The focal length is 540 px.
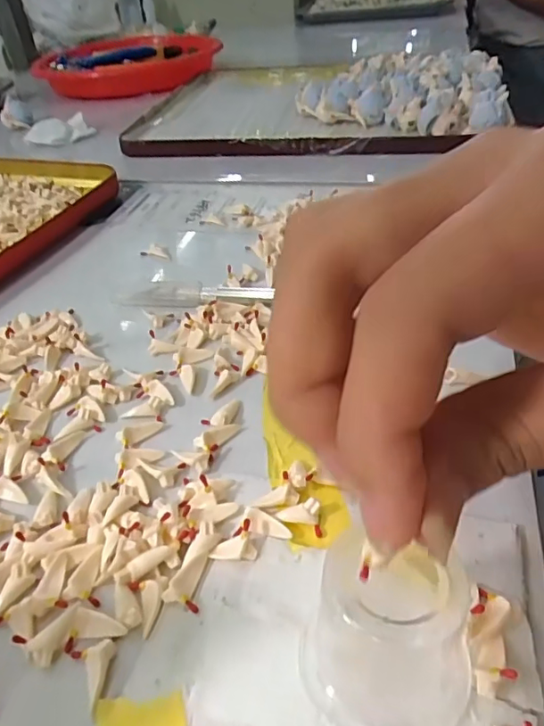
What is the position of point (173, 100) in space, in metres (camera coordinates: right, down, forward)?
(-0.097, -0.259, 0.534)

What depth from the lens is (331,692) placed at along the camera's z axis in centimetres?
11.9

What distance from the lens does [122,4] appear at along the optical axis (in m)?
0.942

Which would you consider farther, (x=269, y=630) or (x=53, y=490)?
(x=53, y=490)

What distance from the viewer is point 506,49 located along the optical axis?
1175 millimetres

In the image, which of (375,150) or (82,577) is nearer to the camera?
(82,577)

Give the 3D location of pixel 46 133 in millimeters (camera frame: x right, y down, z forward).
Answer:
(-200, -204, 481)

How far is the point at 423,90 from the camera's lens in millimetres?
450

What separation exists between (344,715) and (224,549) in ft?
0.170

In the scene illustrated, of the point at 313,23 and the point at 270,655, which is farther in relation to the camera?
the point at 313,23

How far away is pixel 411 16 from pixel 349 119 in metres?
0.583

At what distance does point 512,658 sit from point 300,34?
1018 mm

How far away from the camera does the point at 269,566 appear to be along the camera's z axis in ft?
0.479

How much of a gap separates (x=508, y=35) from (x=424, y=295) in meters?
1.363

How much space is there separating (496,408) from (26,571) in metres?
0.132

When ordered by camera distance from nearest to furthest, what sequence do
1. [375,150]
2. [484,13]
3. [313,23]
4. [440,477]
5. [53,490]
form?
[440,477]
[53,490]
[375,150]
[313,23]
[484,13]

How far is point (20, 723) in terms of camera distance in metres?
0.126

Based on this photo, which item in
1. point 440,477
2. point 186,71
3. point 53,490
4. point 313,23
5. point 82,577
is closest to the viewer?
point 440,477

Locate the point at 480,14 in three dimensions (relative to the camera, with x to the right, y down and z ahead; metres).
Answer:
(0.468, -0.783, 1.219)

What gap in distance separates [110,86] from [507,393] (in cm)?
60.5

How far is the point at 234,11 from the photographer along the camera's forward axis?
1.103m

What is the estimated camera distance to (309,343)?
10.2 centimetres

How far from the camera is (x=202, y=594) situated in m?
0.143
